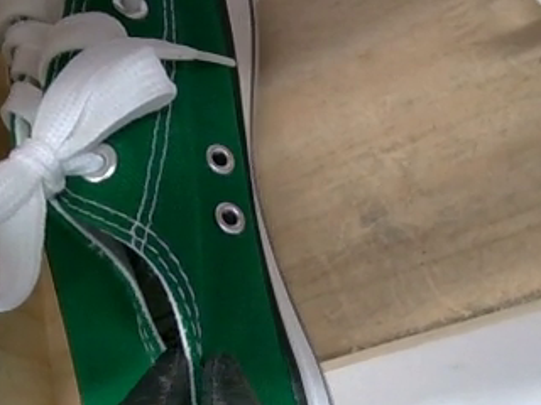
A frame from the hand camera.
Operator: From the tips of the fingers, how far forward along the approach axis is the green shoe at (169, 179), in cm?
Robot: 3.2
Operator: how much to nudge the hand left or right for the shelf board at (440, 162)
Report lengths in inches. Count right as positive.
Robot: +2.8
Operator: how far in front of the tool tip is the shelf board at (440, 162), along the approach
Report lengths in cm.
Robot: 7.1
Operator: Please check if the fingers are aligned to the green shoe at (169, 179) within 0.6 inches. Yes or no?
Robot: no
